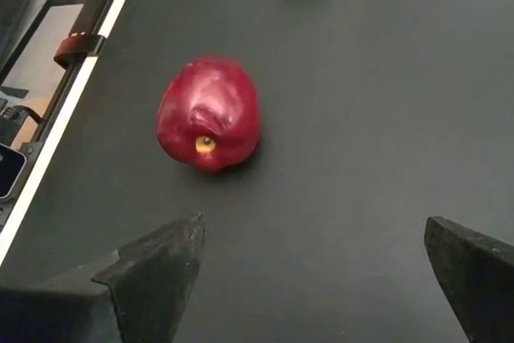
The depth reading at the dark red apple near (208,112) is nineteen centimetres.
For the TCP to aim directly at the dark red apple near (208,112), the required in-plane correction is six centimetres left and two centimetres up.
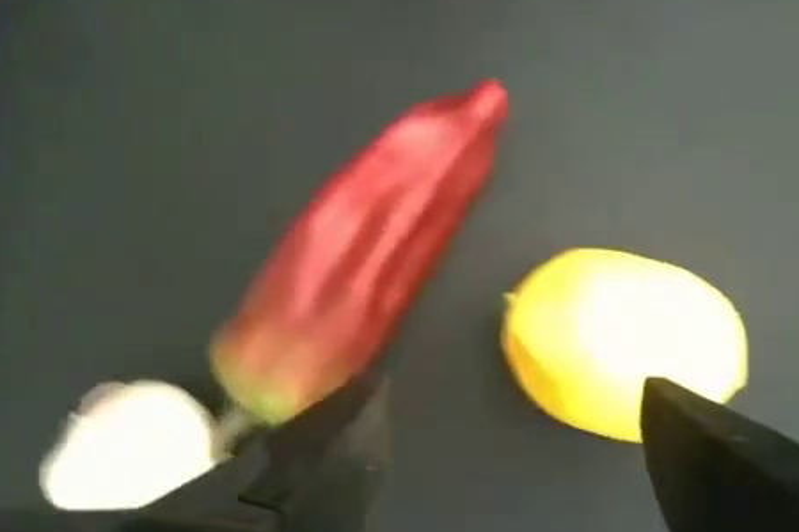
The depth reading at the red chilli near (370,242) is seventeen centimetres.
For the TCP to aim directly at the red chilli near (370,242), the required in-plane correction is four centimetres left and one centimetre up.
